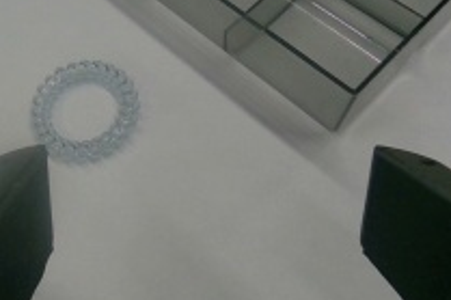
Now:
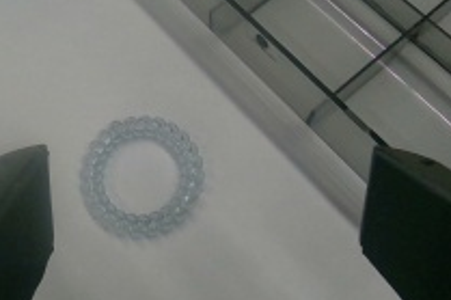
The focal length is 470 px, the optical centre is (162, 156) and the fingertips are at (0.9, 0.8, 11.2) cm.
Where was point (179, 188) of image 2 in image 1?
[118, 115]
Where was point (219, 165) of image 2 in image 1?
[152, 95]
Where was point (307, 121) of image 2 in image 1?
[227, 49]
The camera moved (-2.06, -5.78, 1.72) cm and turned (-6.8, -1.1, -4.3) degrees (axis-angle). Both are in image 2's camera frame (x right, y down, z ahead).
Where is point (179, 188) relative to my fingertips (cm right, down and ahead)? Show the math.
In image 1: (118, 115)
Lens distortion: small
Corrected for the turn = (118, 115) rotated by (6.8, 1.1, 4.3) degrees = (132, 55)
Parallax in y = 55 - 188 = -133 px
Pixels from centre = 55 - 156 = -101 px
Depth = (focal length * move down - pixels from centre * move ahead) / parallax = (470 * (-5.78) - (-101) * 1.72) / (-133) = (-2716.6 - (-173.72)) / (-133) = -2542.88 / (-133) = 19.1 cm
Right of the camera = (x - centre x) * depth / focal length = (179 - 162) * 19.1 / 470 = 0.7 cm
Down from the camera = (y - centre y) * depth / focal length = (188 - 156) * 19.1 / 470 = 1.3 cm
From the fingertips = (right, down, depth) - fingertips = (0.7, 1.3, 19.1) - (0.9, 0.8, 11.2) = (-0.2, 0.5, 7.9) cm
Would closing now pinch that exact spot? no
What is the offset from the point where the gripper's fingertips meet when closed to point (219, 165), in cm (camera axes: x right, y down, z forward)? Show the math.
In image 1: (152, 95)
Lens distortion: small
Corrected for the turn = (152, 95) rotated by (6.8, 1.1, 4.3) degrees = (168, 37)
Parallax in y = 37 - 165 = -128 px
Pixels from centre = 37 - 156 = -119 px
Depth = (focal length * move down - pixels from centre * move ahead) / parallax = (470 * (-5.78) - (-119) * 1.72) / (-128) = (-2716.6 - (-204.68)) / (-128) = -2511.92 / (-128) = 19.6 cm
Right of the camera = (x - centre x) * depth / focal length = (219 - 162) * 19.6 / 470 = 2.4 cm
Down from the camera = (y - centre y) * depth / focal length = (165 - 156) * 19.6 / 470 = 0.4 cm
From the fingertips = (right, down, depth) - fingertips = (2.4, 0.4, 19.6) - (0.9, 0.8, 11.2) = (1.5, -0.4, 8.4) cm
Would closing now pinch that exact spot? no
